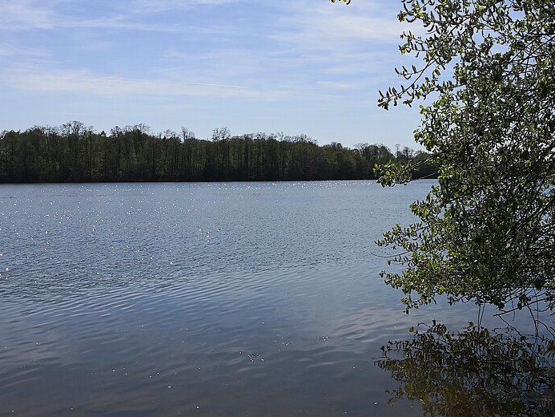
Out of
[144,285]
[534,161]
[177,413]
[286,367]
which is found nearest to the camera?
[534,161]

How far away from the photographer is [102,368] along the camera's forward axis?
12558 mm

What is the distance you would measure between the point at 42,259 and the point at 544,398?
2253 cm

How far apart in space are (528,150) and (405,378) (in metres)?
5.89

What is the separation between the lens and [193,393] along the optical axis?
436 inches

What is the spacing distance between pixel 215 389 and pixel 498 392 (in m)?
4.79

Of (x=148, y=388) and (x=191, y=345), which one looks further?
(x=191, y=345)

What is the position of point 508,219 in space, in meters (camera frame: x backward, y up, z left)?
(-7.29, -0.12, -2.65)

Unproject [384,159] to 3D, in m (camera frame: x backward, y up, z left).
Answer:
(-9.34, 0.70, -1.55)

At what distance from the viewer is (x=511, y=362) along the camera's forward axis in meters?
11.8

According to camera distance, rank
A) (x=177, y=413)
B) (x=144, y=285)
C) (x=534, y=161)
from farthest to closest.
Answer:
(x=144, y=285), (x=177, y=413), (x=534, y=161)

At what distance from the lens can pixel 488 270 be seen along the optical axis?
7811 millimetres

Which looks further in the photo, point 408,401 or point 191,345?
point 191,345

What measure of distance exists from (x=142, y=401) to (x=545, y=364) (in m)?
7.11

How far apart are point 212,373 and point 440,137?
261 inches

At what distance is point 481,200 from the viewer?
7646 mm

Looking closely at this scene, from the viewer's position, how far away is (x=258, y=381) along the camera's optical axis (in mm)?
11618

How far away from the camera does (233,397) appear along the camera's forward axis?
1083 cm

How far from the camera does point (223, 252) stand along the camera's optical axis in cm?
2880

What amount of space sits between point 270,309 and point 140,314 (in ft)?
11.2

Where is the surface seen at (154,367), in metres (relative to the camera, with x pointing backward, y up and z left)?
(-12.50, -3.07, 2.37)

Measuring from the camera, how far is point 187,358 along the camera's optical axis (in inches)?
513

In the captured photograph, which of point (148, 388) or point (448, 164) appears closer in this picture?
point (448, 164)
